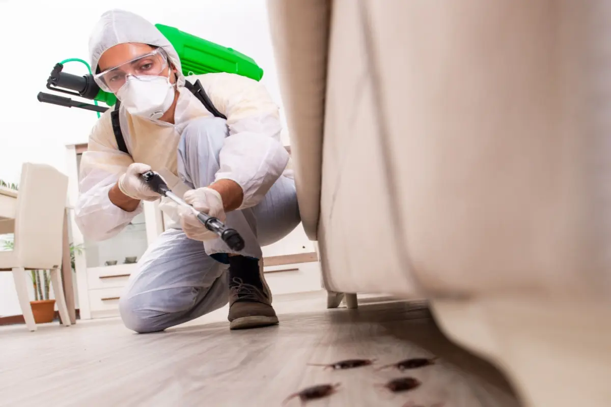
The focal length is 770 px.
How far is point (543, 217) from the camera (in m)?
0.717
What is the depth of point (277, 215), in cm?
187.4
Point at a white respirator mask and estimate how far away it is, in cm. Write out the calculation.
Location: (146, 95)
Edge pixels: (116, 94), (173, 96)
Apparent size = sqrt((173 - 116)^2 + (96 - 94)^2) = 57 px
Actual size ≈ 13.2 cm
Distance from the camera = focal length * actual size / apparent size = 770 * 13.2 / 57 = 178.3 cm
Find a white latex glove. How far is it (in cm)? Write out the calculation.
Location: (203, 206)
Edge pixels: (193, 239), (208, 188)
Apparent size = sqrt((208 - 193)^2 + (239 - 188)^2) = 53 px
Actual size ≈ 10.6 cm
Distance from the camera = focal length * actual size / apparent size = 770 * 10.6 / 53 = 154.0 cm
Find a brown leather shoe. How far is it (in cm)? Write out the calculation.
Location: (249, 308)
Edge pixels: (230, 288), (268, 325)
Apparent size = sqrt((268 - 230)^2 + (325 - 288)^2) = 53 px
Actual size ≈ 11.2 cm
Distance from the camera = focal length * actual size / apparent size = 770 * 11.2 / 53 = 162.7 cm
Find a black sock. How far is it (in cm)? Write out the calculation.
Location: (244, 271)
Edge pixels: (229, 260), (262, 285)
Apparent size = sqrt((262 - 229)^2 + (285 - 260)^2) = 41 px
Actual size ≈ 9.2 cm
Distance from the camera = focal length * actual size / apparent size = 770 * 9.2 / 41 = 172.8 cm
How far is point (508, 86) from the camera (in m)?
0.721
